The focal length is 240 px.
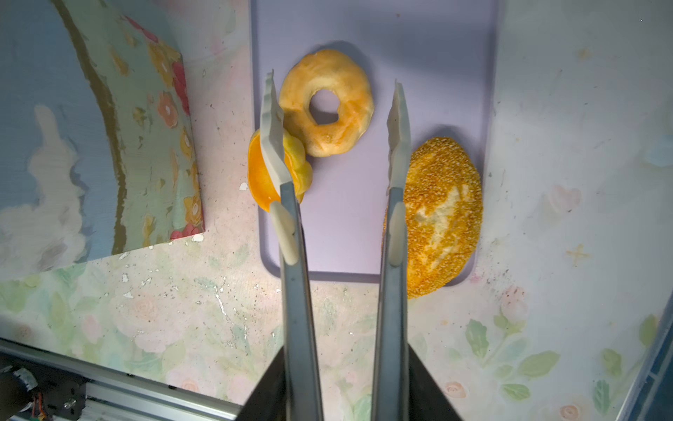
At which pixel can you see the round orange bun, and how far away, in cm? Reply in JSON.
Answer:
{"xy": [257, 174], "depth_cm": 25.4}

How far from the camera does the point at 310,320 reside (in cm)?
7.5

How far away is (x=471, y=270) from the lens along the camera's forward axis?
29.6 centimetres

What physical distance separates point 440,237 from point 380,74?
0.184m

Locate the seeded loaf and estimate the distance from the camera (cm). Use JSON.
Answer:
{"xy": [444, 211], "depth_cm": 22.9}

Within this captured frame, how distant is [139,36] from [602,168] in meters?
0.504

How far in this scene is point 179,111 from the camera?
0.893 ft

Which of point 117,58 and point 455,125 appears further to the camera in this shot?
point 455,125

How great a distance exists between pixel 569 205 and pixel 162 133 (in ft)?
1.488

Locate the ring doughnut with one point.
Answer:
[330,140]

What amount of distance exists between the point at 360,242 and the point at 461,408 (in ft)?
0.848

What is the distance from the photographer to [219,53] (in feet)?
0.932

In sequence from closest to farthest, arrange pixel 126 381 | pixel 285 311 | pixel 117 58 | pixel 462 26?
pixel 285 311 < pixel 117 58 < pixel 462 26 < pixel 126 381

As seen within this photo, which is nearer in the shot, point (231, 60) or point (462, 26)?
point (462, 26)

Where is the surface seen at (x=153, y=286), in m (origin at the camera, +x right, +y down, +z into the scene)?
(-0.271, 0.088, 0.340)

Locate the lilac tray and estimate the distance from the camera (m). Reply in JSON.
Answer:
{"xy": [349, 218], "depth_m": 0.298}

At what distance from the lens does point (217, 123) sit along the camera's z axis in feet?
0.977

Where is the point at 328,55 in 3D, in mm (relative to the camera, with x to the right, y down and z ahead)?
(-14, -163, 250)

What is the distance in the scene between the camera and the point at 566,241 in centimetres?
28.4

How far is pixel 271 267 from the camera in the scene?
31.1 cm

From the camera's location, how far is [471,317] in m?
0.307
